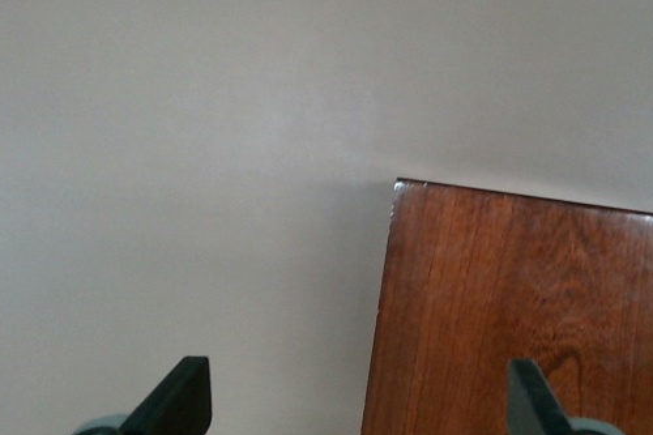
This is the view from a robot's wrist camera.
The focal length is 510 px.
- With 46 cm more along my pointing direction, would I still be short of the box at (542, 345)?
A: Yes
B: No
- B
- If I wanted my jaws lined up with the box at (542, 345), how far would I slide sideways?
A: 12.9 cm to the right
B: 12.9 cm to the left
- A
